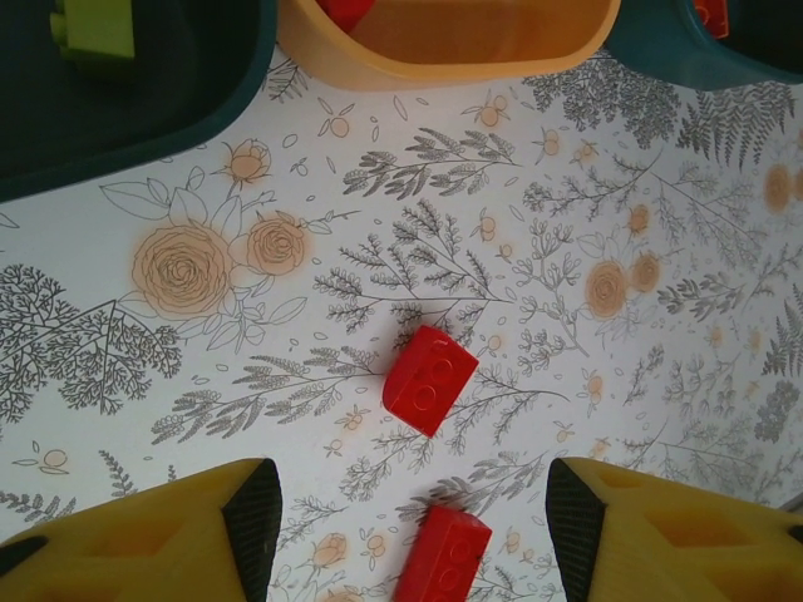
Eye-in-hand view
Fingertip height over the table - 0.153 meters
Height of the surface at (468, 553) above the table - 0.022 meters
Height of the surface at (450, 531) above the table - 0.023 meters
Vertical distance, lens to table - 0.231 meters
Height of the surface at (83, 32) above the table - 0.034 meters
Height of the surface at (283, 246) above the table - 0.000 meters
